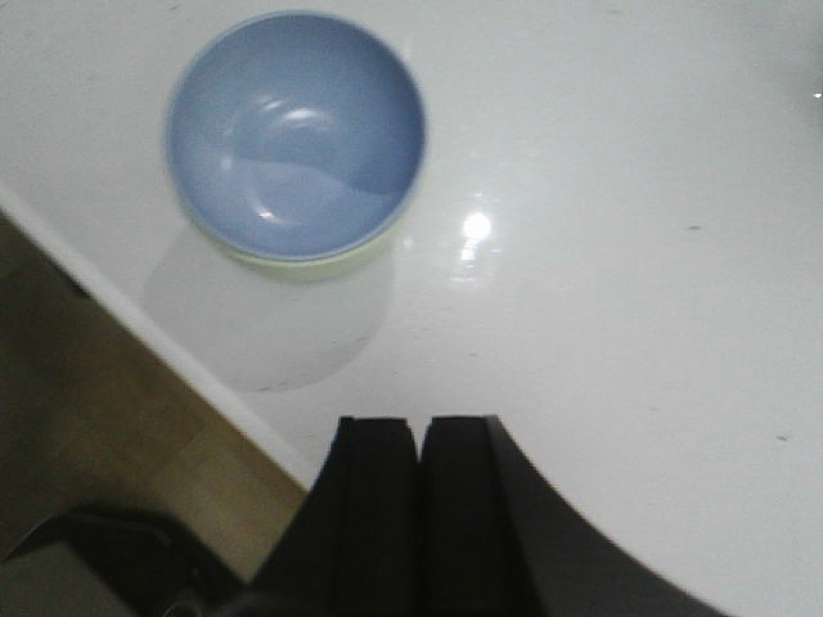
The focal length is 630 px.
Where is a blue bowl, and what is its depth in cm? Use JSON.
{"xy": [296, 131], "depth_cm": 38.0}
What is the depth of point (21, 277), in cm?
116.9
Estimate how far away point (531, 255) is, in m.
0.389
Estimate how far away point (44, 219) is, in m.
0.380
